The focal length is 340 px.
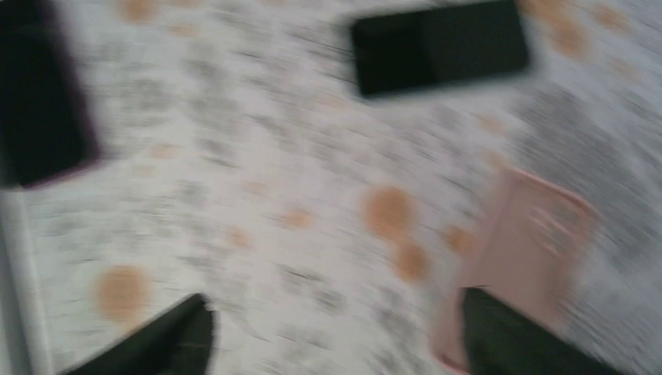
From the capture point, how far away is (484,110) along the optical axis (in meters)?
0.260

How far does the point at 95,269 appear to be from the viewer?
242mm

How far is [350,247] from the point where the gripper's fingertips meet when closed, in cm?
15.2

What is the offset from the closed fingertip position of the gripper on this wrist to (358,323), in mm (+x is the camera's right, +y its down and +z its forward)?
(17, 62, 145)

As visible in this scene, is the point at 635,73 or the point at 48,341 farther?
the point at 635,73

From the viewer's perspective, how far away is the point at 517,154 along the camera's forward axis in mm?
256

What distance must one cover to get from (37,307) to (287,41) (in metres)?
0.269

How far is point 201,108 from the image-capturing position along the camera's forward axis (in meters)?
0.257

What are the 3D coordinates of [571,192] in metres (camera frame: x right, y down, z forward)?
(0.182, 0.002, 0.254)

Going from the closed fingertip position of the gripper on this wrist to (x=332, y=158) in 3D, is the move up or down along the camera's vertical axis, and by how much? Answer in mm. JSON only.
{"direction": "up", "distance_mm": 58}

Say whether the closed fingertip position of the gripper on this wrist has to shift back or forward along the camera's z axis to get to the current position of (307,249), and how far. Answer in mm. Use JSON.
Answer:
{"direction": "forward", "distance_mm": 151}

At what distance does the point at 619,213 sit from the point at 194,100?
33.6cm

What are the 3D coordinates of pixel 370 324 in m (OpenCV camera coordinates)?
(0.027, 0.096, 0.241)

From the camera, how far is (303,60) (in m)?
0.262

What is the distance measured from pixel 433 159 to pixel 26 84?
1.039 ft

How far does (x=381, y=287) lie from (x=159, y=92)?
0.735ft

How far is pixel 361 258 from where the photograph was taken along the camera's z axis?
0.807 feet

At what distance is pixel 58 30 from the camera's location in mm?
261

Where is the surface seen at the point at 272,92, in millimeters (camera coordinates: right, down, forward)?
(-46, -76, 259)

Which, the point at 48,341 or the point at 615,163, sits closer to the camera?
the point at 48,341

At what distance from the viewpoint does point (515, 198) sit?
0.253 m

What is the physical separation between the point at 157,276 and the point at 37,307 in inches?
3.43

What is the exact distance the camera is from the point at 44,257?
0.243 meters

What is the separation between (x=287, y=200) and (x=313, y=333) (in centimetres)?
9.8
